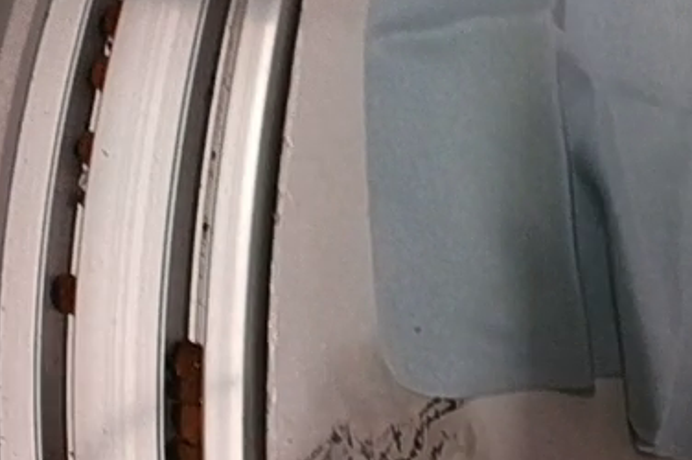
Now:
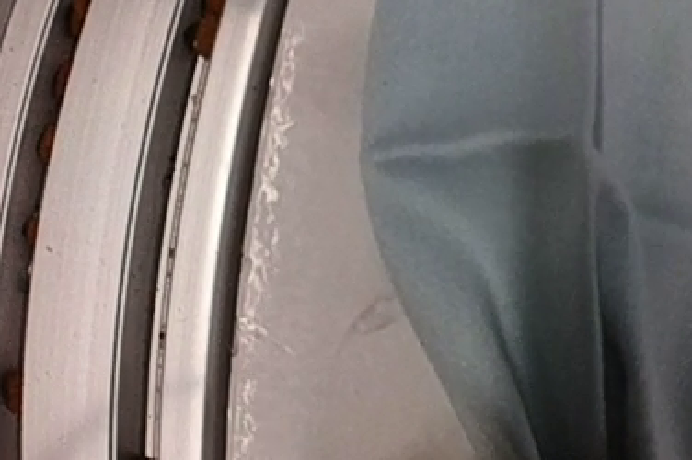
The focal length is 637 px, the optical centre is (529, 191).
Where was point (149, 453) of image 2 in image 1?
[193, 336]
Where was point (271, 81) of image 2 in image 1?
[301, 2]
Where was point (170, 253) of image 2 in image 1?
[211, 154]
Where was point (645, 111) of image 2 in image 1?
[610, 15]
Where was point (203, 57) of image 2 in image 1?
out of view
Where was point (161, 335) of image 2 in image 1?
[204, 227]
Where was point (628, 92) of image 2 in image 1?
[596, 1]
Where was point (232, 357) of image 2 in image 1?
[275, 226]
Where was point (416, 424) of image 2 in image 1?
[436, 272]
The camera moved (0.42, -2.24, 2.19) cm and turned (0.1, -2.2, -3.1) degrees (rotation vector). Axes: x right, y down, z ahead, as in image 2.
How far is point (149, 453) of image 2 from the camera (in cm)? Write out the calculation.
In image 1: (193, 336)
Lens distortion: too large to triangulate
Estimated depth ≈ 9.4 cm
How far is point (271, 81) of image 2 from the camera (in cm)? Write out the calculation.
In image 1: (301, 2)
Lens distortion: too large to triangulate
Estimated depth ≈ 10.2 cm
